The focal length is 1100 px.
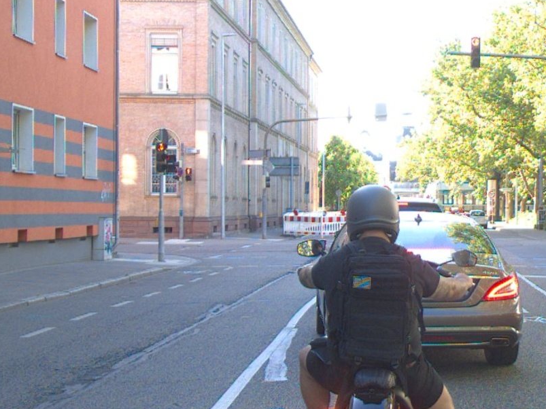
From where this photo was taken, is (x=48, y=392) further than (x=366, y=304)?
Yes

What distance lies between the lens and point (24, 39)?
24801 mm

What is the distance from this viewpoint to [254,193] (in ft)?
201

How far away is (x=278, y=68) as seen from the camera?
7124 cm

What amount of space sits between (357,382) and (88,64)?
2633 cm

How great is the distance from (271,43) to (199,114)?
20656 mm

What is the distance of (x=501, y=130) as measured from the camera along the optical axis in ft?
236

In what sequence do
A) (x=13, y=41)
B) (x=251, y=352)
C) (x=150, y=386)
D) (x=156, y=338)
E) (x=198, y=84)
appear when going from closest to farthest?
1. (x=150, y=386)
2. (x=251, y=352)
3. (x=156, y=338)
4. (x=13, y=41)
5. (x=198, y=84)

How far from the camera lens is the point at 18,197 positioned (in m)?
24.5

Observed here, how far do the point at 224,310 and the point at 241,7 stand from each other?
140 ft

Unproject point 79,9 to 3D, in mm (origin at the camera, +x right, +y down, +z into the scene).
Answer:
(-4813, -4670, 28585)

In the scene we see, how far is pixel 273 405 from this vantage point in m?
8.54

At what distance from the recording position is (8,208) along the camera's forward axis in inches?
940

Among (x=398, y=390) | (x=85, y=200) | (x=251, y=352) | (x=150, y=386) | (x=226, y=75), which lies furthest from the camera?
(x=226, y=75)

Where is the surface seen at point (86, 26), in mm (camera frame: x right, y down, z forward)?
(-4840, -4460, 29832)

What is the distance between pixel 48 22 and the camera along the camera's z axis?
26.3m

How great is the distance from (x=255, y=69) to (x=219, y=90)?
9714mm

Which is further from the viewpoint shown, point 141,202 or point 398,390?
point 141,202

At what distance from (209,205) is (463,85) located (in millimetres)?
29861

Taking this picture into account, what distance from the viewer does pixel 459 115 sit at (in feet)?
249

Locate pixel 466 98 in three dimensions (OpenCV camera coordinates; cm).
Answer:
(1358, -715, 7641)

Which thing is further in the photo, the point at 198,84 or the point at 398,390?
the point at 198,84

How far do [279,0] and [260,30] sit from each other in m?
4.24
